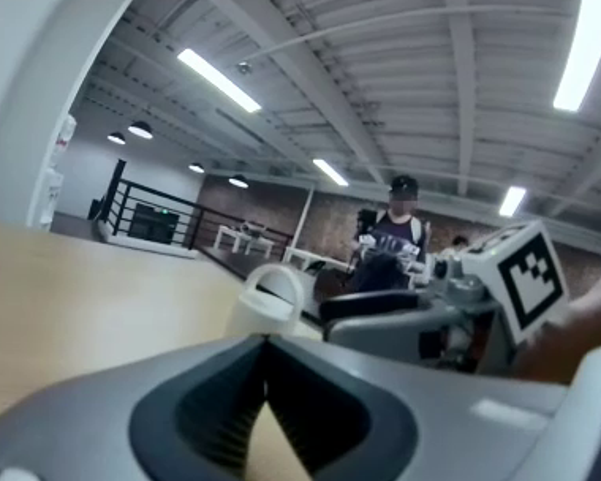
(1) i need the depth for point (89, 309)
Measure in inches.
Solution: Approximately 12.8 inches.
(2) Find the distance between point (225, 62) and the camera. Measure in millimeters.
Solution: Approximately 2490 millimeters.
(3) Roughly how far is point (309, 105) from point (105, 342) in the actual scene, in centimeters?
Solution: Approximately 358.5 centimeters.
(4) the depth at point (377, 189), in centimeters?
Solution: Approximately 461.1 centimeters.
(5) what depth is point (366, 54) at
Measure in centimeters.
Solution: Approximately 193.7 centimeters.
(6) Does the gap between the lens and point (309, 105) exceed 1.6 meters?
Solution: Yep.
